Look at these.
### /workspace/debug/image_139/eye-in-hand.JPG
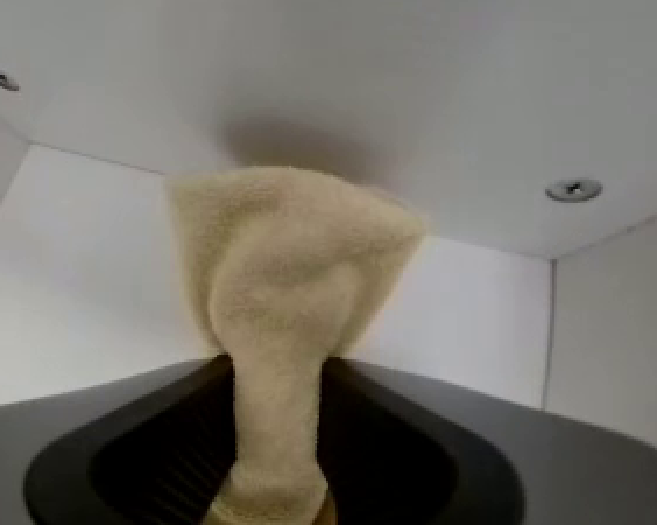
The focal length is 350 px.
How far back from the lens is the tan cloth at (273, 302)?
0.098 metres

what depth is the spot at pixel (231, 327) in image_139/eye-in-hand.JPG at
0.100 metres

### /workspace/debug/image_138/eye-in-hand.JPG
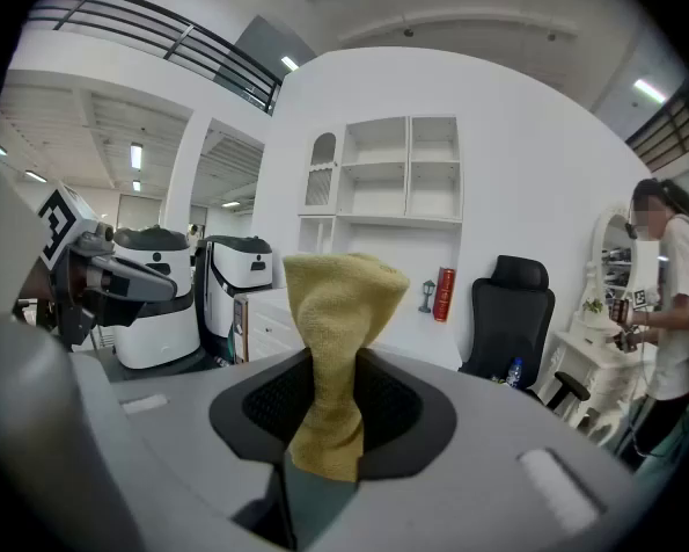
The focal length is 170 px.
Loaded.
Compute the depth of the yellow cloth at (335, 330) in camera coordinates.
0.097 metres

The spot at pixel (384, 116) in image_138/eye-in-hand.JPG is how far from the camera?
0.812 metres

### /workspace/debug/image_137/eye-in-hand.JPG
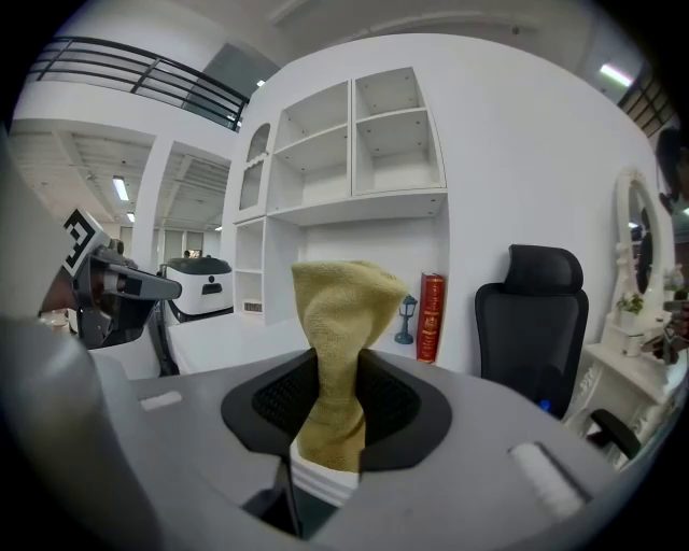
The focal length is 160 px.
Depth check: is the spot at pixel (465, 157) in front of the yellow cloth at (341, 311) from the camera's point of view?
No

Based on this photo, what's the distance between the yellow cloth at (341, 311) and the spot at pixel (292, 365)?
0.041 metres

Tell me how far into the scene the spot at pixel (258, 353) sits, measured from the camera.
0.454 metres

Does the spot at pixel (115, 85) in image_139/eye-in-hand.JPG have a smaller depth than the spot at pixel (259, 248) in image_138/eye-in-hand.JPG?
Yes

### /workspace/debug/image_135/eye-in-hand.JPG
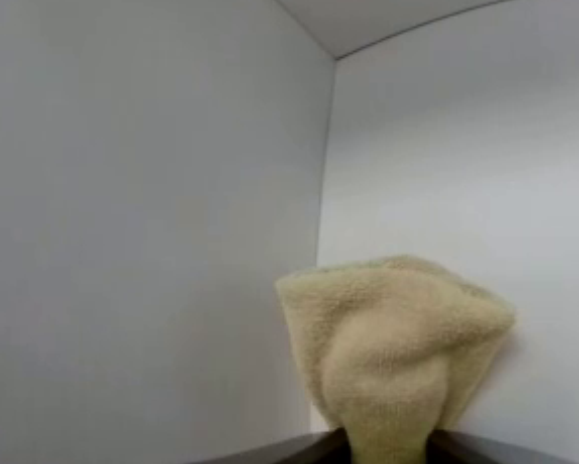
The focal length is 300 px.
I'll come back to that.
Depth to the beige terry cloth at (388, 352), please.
0.084 metres

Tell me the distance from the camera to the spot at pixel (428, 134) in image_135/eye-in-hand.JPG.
0.124 metres

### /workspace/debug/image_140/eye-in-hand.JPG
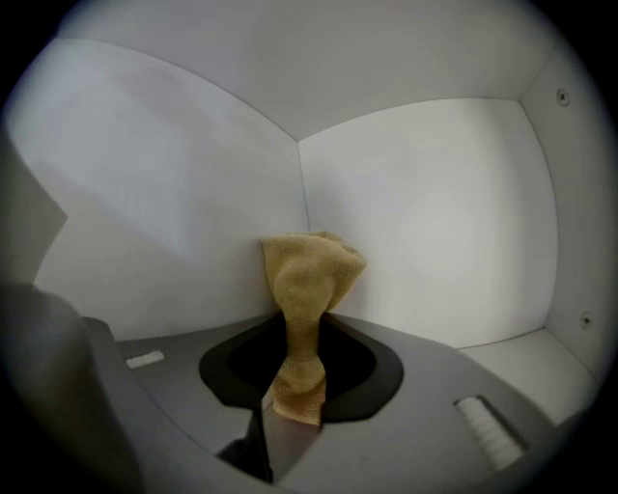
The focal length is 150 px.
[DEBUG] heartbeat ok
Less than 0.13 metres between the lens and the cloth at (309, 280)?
Yes

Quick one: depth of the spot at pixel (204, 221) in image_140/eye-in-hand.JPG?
0.074 metres

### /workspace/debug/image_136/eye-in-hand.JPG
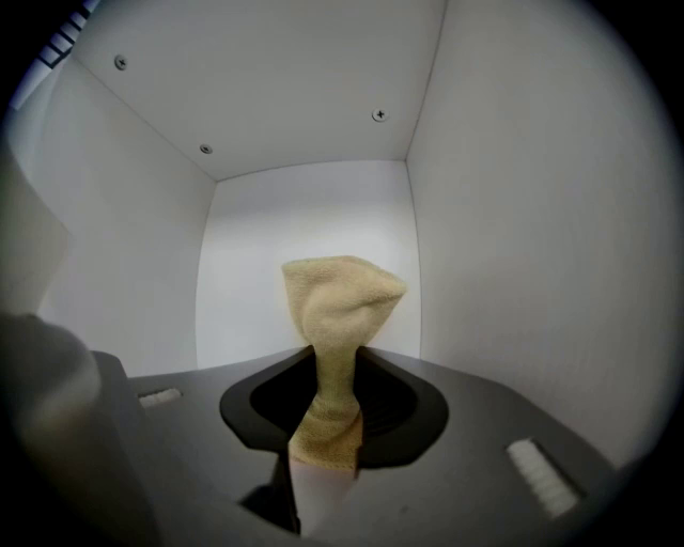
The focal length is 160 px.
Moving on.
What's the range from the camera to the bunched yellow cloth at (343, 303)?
0.089 metres

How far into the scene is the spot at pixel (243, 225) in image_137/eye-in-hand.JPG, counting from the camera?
0.748 metres

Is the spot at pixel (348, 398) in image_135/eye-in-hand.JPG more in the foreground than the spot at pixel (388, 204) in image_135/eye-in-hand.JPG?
Yes

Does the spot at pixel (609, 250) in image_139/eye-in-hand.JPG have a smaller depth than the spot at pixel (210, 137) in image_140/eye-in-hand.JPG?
No

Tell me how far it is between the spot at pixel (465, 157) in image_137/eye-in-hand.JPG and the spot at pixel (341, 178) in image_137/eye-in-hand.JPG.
0.571 metres

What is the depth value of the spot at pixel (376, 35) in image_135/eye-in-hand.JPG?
0.159 metres

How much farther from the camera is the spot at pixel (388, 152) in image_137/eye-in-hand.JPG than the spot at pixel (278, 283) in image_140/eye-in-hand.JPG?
0.531 metres

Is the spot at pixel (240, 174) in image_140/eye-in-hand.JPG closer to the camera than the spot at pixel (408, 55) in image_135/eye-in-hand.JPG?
Yes

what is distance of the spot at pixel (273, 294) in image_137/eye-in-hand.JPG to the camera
0.719 metres

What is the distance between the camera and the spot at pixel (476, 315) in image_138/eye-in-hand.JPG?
0.815 metres

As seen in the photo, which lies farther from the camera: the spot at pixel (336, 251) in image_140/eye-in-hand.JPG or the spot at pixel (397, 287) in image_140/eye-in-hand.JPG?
The spot at pixel (397, 287) in image_140/eye-in-hand.JPG

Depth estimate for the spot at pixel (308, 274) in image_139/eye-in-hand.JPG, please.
0.096 metres

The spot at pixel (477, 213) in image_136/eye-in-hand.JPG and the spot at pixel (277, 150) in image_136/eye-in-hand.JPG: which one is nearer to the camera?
The spot at pixel (477, 213) in image_136/eye-in-hand.JPG

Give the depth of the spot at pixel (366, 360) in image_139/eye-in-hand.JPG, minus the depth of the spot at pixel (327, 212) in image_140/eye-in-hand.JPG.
-0.021 metres

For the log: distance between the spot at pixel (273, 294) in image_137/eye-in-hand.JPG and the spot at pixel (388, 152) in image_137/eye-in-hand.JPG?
0.843 metres

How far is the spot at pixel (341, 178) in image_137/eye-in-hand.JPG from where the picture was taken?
0.761 metres

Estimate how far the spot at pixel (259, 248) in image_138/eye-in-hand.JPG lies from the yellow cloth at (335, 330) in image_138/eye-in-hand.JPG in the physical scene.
1.497 metres

